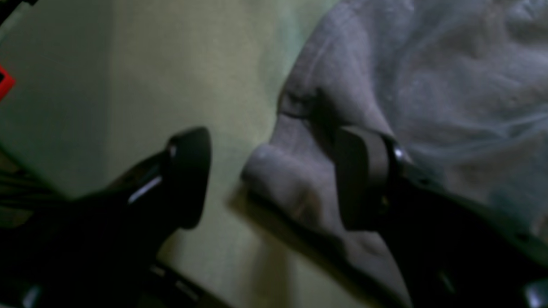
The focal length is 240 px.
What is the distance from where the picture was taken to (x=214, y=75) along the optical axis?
0.615 ft

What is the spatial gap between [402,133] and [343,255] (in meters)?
0.09

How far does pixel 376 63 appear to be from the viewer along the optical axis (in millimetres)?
188

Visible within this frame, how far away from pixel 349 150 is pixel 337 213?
75 mm

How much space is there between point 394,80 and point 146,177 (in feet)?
0.59

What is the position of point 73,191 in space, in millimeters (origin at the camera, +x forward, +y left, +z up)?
(160, 133, -25)

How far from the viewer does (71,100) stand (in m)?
0.18

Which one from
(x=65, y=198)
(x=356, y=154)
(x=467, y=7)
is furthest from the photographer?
(x=467, y=7)

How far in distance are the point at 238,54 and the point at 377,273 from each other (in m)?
0.18

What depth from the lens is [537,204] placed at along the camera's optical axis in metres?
0.15

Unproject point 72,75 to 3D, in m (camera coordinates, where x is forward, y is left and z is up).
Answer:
(0.188, 0.155, 0.061)

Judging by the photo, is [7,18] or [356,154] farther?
[7,18]

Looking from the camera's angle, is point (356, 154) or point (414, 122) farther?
point (414, 122)

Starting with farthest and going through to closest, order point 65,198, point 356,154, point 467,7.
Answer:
point 467,7, point 65,198, point 356,154

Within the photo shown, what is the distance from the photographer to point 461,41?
0.19m

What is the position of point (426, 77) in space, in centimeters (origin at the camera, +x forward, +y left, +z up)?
(18.4, -11.6, 5.8)

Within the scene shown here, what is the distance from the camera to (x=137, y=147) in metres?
0.17

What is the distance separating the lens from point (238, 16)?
0.20m

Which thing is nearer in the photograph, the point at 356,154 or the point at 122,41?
the point at 356,154

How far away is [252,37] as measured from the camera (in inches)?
7.79

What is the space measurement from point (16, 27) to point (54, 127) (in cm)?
11.2

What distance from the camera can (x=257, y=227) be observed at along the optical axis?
15.4 cm

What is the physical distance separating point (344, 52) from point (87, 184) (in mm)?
198
